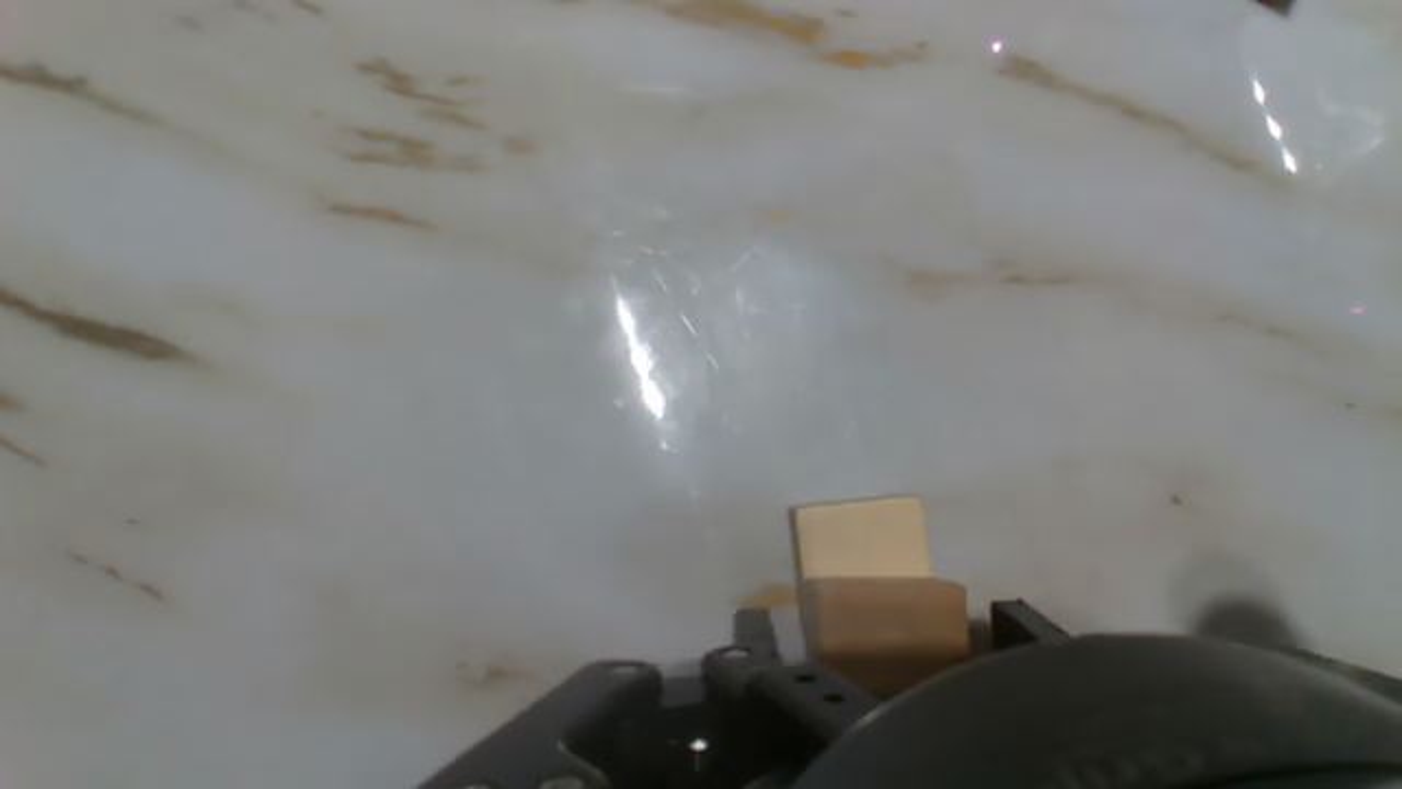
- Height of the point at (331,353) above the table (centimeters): 0
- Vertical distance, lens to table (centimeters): 26
